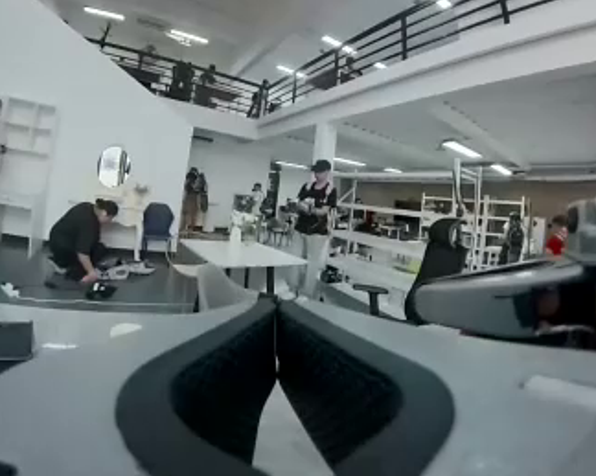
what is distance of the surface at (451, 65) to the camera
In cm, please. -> 221.4 centimetres
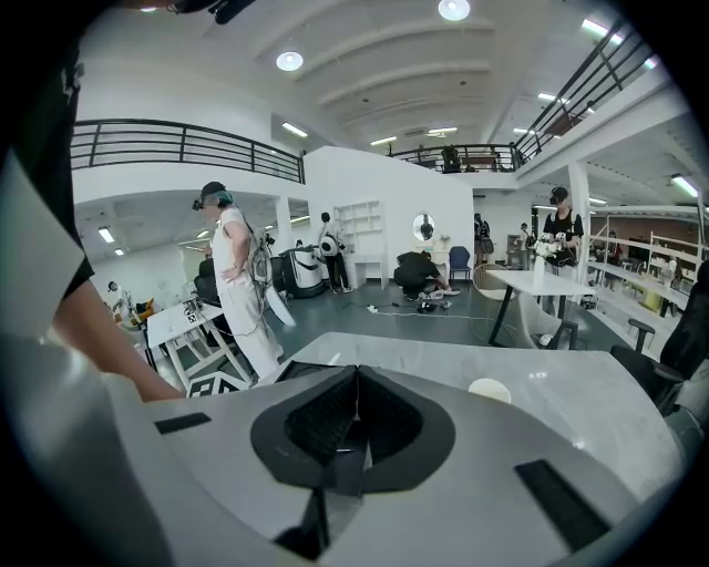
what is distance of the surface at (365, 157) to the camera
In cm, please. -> 327.7 centimetres
